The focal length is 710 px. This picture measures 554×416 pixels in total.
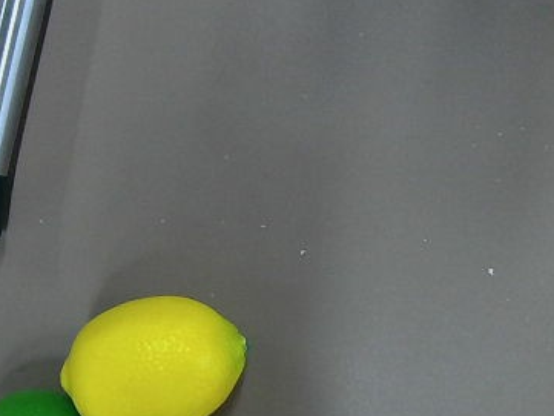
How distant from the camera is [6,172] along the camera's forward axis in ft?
1.27

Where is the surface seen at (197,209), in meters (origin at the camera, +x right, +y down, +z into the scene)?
(-0.043, 0.001, 0.382)

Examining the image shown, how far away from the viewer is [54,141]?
1.276 ft

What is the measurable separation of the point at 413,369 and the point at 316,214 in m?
0.09

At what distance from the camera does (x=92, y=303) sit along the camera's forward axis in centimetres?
38.9

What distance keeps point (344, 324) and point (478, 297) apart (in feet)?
0.23

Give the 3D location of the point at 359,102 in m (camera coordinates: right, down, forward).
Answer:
(0.044, -0.056, 0.372)

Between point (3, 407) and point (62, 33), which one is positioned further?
point (62, 33)

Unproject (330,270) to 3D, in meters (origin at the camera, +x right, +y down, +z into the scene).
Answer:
(0.028, 0.033, 0.376)

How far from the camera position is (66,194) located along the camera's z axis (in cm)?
38.9

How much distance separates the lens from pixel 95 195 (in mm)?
388

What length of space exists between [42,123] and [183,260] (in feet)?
0.36

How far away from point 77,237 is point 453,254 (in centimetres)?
20.2

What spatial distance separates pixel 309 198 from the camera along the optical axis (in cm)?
37.6

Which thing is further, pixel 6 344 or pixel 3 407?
pixel 6 344

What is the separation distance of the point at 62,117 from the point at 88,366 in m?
0.14

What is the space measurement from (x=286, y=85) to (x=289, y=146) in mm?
33

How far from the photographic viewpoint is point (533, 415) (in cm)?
36.8

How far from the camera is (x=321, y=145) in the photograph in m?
0.38

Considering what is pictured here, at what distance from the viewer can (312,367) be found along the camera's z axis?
0.38m
